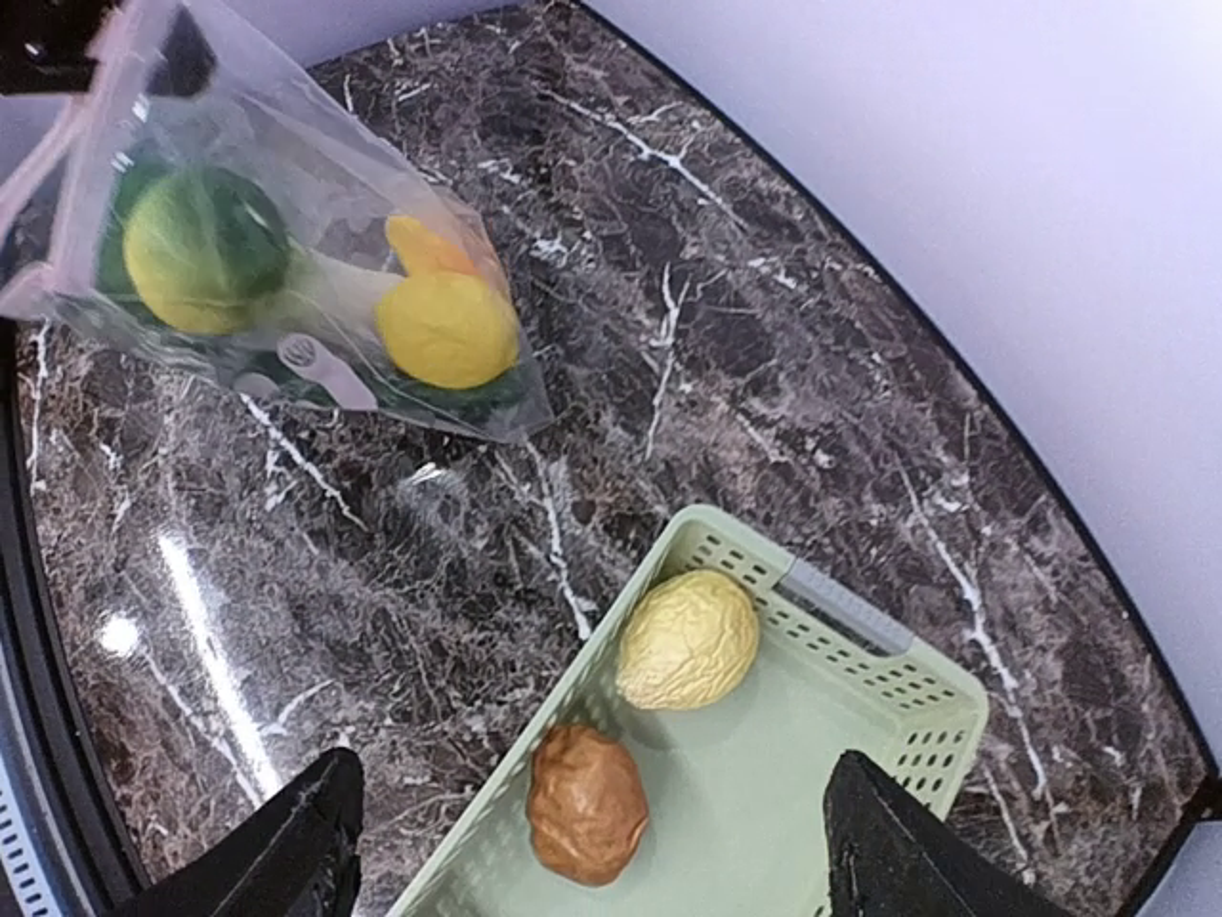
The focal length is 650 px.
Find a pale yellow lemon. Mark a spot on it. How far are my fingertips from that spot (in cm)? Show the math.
Where the fingertips would meet: at (595, 791), depth ≈ 9.4 cm
Pale yellow lemon: at (690, 640), depth ≈ 31.1 cm
Forward = object depth - fingertip depth = 31.1 - 9.4 = 21.7 cm
Right of the fingertips ≈ 4.7 cm
Down from the fingertips ≈ 3.7 cm
Distance = sqrt(forward^2 + right^2 + down^2) = sqrt(21.7^2 + 4.7^2 + 3.7^2) = 22.5 cm
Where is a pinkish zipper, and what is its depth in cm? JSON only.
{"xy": [71, 119], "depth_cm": 13.7}
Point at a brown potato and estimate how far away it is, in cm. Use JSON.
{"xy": [587, 803], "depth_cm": 28.5}
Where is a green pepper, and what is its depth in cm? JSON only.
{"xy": [201, 249], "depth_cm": 18.4}
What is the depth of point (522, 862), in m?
0.318
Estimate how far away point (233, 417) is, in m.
0.416
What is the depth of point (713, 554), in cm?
34.8
